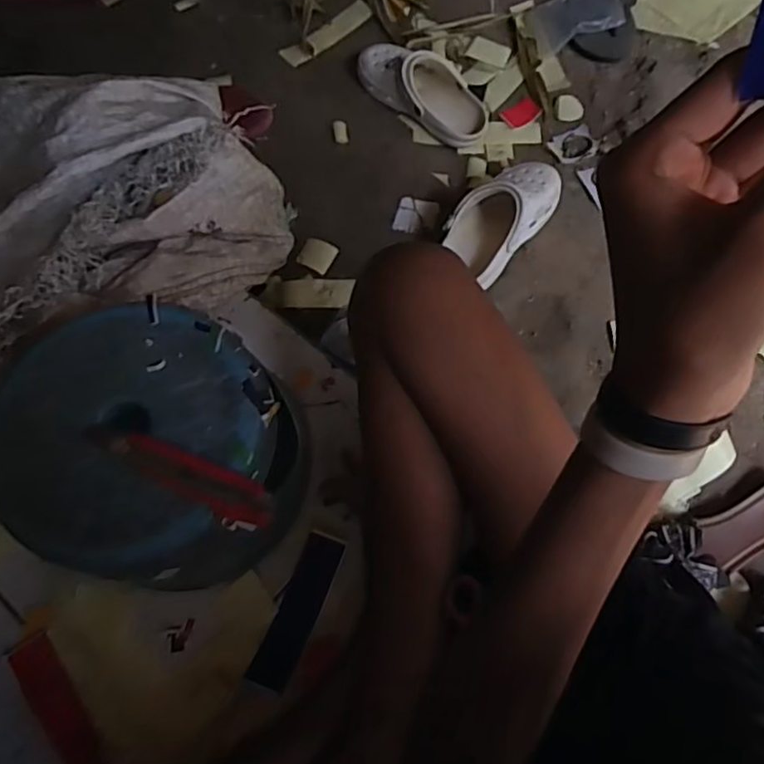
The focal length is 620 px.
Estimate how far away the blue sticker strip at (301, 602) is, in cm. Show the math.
Edge pixels: (332, 537), (262, 688)
Actual size ≈ 16.7 cm
Size in pixels = √((332 - 262)² + (688 - 537)²) = 166 px
Depth = focal length × actual size / size in pixels = 620 × 16.7 / 166 = 62.4 cm
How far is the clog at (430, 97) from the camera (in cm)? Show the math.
Edge pixels: (361, 51), (484, 134)
Actual size ≈ 23.0 cm
Size in pixels = √((484 - 361)² + (134 - 51)²) = 148 px
Depth = focal length × actual size / size in pixels = 620 × 23.0 / 148 = 96.4 cm
